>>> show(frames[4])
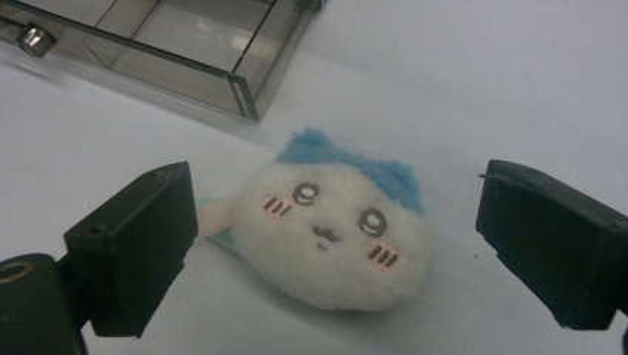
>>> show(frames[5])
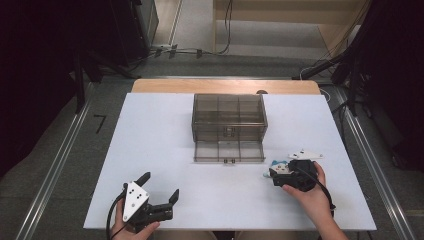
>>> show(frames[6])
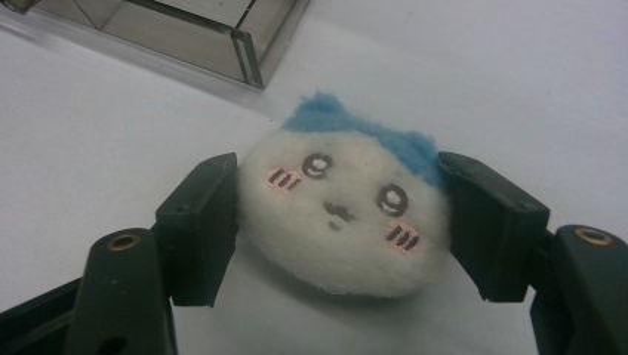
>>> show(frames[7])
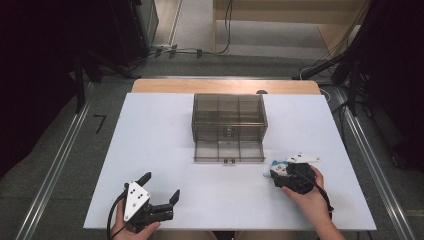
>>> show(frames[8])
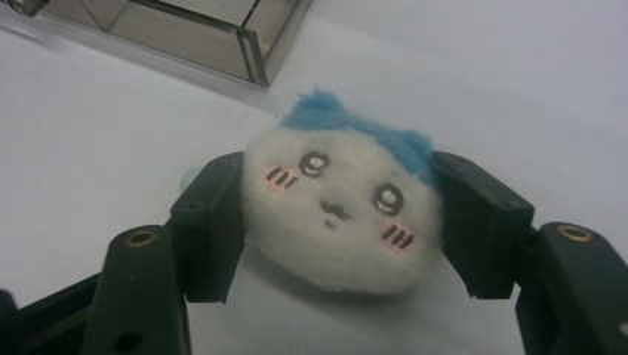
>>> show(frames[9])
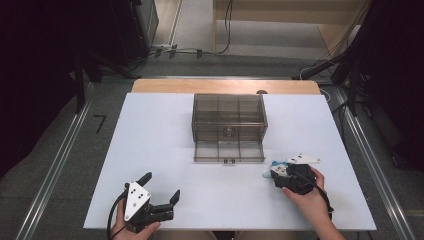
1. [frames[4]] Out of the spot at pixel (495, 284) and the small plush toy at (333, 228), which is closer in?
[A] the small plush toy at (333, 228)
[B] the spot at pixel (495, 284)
A
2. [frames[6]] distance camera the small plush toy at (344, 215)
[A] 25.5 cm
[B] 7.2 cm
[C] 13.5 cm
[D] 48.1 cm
B
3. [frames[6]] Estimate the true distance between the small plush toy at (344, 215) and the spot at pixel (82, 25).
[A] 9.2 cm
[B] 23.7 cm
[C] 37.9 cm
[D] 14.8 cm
D
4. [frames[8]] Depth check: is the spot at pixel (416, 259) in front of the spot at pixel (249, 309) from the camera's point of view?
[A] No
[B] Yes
B
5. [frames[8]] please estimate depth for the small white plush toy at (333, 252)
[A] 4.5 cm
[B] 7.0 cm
B
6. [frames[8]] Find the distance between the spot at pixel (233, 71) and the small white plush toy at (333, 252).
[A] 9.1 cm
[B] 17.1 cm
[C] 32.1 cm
A
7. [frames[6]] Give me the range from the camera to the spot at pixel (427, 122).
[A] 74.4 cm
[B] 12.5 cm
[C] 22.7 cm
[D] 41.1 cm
B
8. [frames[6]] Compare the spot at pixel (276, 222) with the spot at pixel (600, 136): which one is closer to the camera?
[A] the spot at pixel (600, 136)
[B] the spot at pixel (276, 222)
B
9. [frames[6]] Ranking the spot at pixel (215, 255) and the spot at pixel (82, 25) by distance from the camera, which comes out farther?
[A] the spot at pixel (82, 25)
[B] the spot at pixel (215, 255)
A
